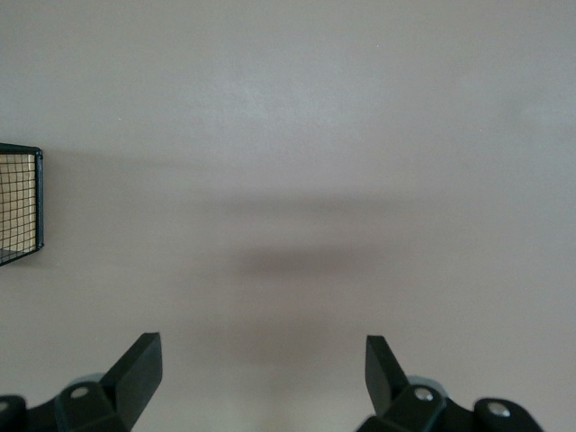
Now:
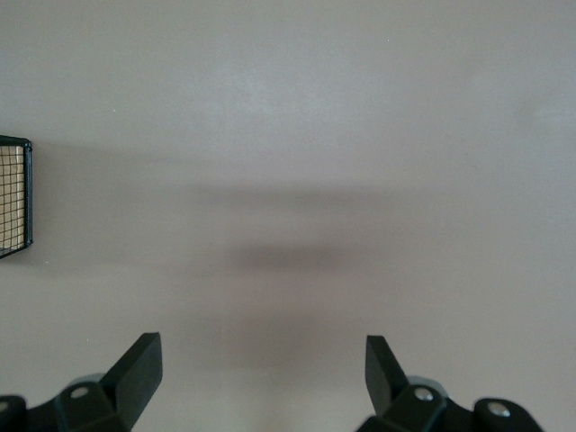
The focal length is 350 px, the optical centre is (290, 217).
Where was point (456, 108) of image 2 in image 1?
[446, 108]
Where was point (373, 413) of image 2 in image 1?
on the gripper
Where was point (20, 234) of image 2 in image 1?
[32, 237]
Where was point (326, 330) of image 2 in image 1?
[325, 327]
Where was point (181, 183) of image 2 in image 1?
[183, 186]
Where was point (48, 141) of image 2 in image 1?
[57, 149]
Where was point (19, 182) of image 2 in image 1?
[31, 188]
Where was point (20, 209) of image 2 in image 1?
[32, 213]
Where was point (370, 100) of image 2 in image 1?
[362, 103]
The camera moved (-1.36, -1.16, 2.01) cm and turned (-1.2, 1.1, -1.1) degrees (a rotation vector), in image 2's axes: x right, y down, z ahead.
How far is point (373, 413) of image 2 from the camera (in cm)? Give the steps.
In image 1: it moves with the camera, so can't triangulate
Depth ≈ 59.4 cm
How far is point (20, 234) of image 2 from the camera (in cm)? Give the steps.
In image 1: (32, 237)
Lens distortion: small
Without the rotation = (32, 237) rotated by (1.2, -1.1, 1.1) degrees = (21, 225)
Disparity in y = 225 − 234 = -9 px, too small to triangulate
Depth ≈ 50.2 cm
